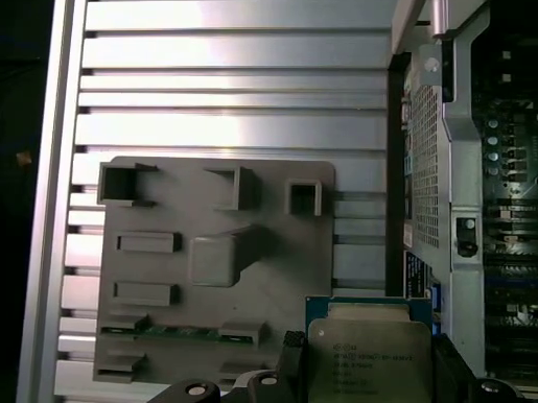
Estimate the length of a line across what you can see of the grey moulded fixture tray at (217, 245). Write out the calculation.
Actual size ≈ 21.4 cm
Opposite edges: (101, 269), (331, 276)
Apparent size = sqrt((331 - 101)^2 + (276 - 269)^2) = 230 px
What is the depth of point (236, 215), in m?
0.381
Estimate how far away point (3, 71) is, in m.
1.310
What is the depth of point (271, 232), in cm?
37.7
